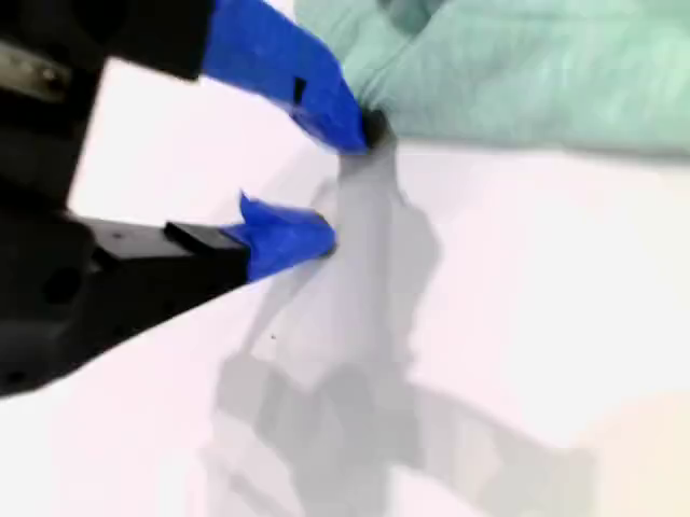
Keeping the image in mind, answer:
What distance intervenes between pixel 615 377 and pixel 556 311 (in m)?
0.015

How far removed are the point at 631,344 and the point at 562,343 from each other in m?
0.011

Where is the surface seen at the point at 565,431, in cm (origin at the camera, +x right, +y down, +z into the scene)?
(3.5, 3.6, 8.4)

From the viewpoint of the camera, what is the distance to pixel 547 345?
89 mm

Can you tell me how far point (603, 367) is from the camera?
0.082m

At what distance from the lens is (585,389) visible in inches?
3.26

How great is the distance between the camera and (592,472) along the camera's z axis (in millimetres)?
80

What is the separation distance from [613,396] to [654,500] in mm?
17

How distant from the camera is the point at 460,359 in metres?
0.101

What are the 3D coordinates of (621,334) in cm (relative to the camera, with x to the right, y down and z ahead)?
(4.4, 1.6, 8.2)

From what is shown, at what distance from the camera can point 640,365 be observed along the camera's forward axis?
7.9cm

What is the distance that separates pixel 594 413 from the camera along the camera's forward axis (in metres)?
0.081

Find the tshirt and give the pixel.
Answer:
[539, 65]

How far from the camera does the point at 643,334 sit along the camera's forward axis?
0.080 meters
